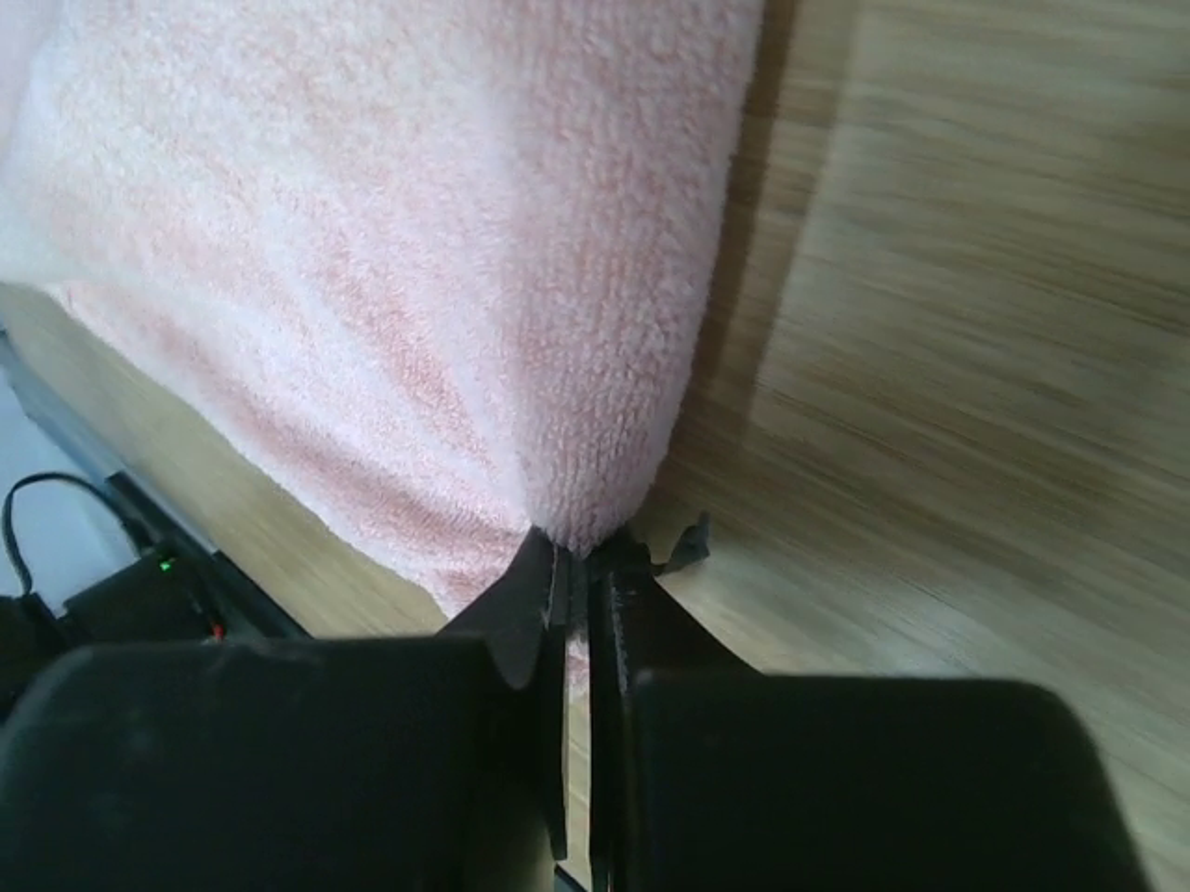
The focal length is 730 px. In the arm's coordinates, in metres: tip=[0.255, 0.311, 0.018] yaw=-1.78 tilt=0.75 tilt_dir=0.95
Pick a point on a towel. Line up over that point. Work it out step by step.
Towel: pixel (406, 236)
Spot straight below the gripper: (604, 517)
Error right in the image ≈ -0.041 m
Error up in the image ≈ 0.054 m
Image right, in the arm's axes = (cos(yaw), sin(yaw)) = (cos(-1.78), sin(-1.78)) = (-0.208, -0.978)
Image up, in the arm's axes = (-sin(yaw), cos(yaw)) = (0.978, -0.208)
Move = error right × image right + error up × image up = -0.041 × (-0.208, -0.978) + 0.054 × (0.978, -0.208) = (0.061, 0.029) m
Goal = tip + move = (0.255, 0.311) + (0.061, 0.029) = (0.316, 0.340) m
Length of the move = √(0.061² + 0.029²) = 0.068 m
Lined up to begin with (within 0.02 m)? 0.068 ≥ 0.02, so no
